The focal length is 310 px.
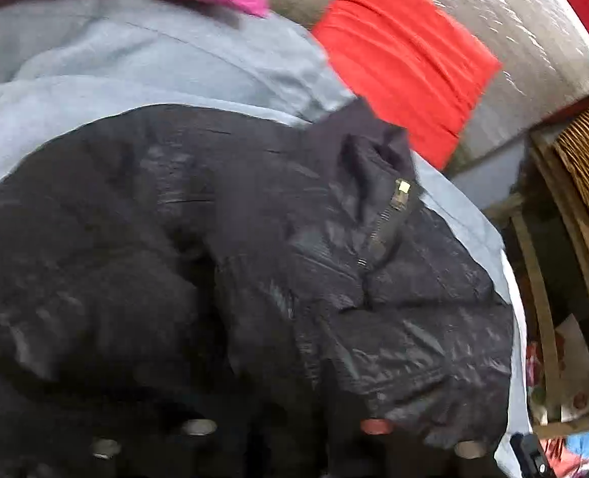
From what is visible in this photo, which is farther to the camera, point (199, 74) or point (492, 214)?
point (492, 214)

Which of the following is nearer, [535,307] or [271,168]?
[271,168]

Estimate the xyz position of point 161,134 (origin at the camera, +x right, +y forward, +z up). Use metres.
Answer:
(-0.099, 0.215, 0.083)

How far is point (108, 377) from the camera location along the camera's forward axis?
0.117 m

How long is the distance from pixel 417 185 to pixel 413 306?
0.117 meters

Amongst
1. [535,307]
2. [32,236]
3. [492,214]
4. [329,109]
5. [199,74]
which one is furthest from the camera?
[492,214]

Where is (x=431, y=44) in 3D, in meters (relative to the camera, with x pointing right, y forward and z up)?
(0.284, 0.520, 0.426)

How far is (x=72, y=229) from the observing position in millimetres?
144

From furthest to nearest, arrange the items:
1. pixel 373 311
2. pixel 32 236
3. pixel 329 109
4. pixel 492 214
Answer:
pixel 492 214 > pixel 329 109 > pixel 373 311 > pixel 32 236

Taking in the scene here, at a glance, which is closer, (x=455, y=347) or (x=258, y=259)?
(x=258, y=259)

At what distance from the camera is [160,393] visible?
0.418 feet

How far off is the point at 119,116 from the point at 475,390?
42.5cm

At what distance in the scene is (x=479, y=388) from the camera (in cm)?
26.9

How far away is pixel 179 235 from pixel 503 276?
631 mm

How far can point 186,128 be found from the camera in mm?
229

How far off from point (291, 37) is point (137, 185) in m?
0.306

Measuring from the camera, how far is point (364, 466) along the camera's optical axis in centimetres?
5.9

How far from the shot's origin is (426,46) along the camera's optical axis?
51.9 cm

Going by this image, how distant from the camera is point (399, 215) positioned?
27.9cm

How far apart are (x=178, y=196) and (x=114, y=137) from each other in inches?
2.78

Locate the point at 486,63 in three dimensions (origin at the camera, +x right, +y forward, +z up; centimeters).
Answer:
(45.3, 55.6, 44.4)

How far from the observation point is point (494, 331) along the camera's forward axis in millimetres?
308
